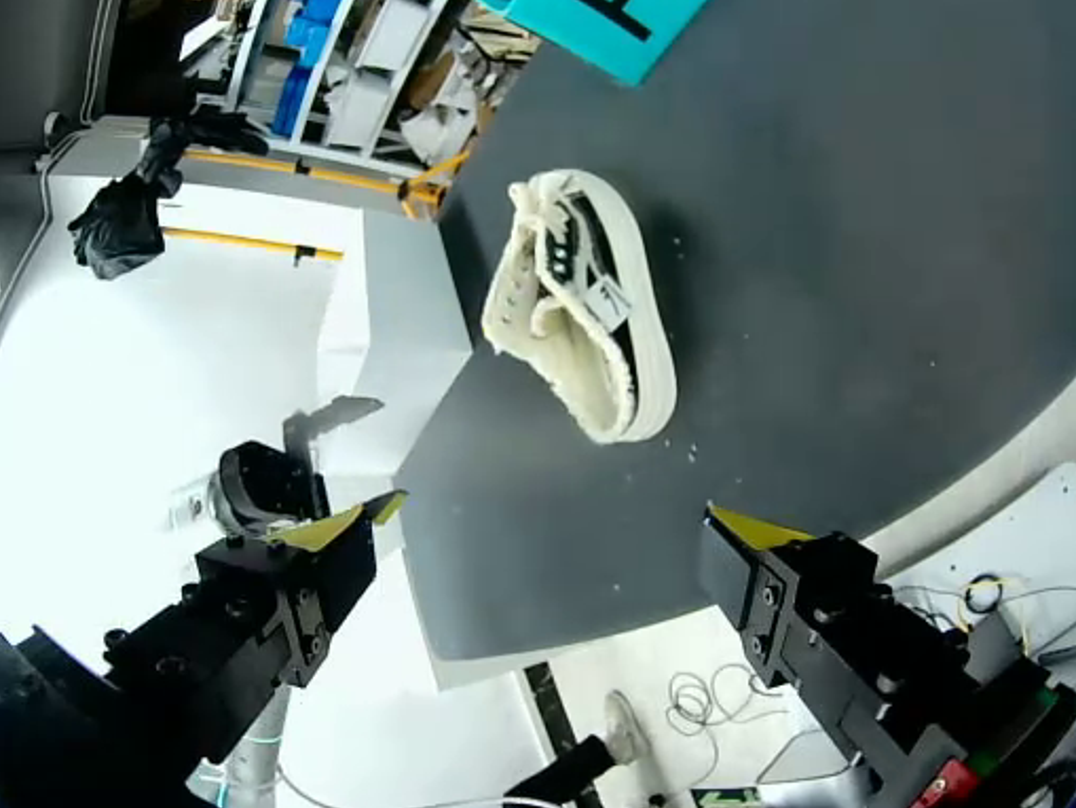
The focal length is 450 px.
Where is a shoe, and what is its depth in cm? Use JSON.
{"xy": [609, 386], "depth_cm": 32.7}
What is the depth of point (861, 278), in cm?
21.3
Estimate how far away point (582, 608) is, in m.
0.377
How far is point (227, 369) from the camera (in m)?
1.557
